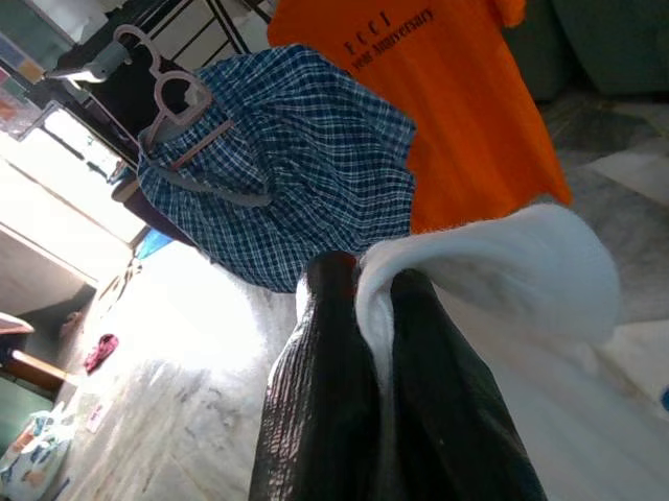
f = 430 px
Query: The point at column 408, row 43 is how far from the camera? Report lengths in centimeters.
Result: 72.8 cm
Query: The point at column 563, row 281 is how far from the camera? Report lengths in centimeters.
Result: 9.8 cm
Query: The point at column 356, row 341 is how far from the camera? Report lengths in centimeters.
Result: 6.4 cm
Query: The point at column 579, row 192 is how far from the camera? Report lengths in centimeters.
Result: 98.6 cm
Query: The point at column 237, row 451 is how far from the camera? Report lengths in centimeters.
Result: 112.6 cm
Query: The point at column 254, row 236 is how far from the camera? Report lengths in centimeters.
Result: 73.5 cm
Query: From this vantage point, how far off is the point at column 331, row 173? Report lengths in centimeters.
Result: 66.2 cm
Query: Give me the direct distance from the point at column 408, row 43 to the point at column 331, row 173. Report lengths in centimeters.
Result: 28.0 cm
